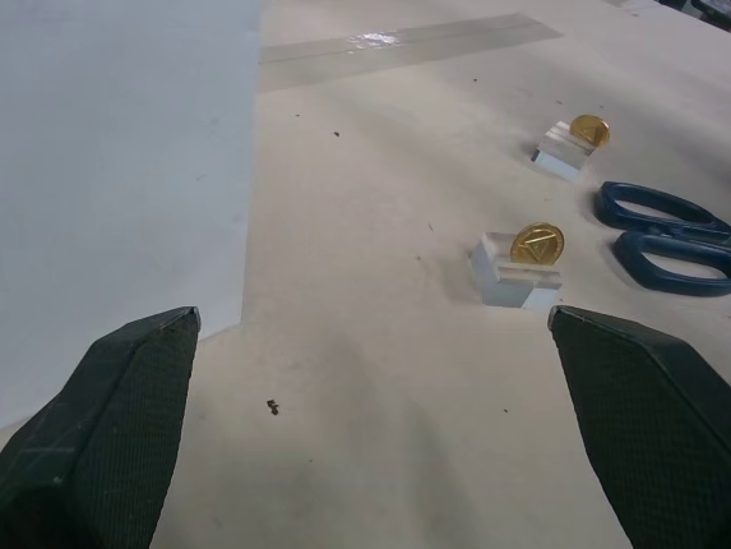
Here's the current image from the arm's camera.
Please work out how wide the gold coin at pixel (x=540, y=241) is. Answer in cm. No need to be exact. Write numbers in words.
two centimetres

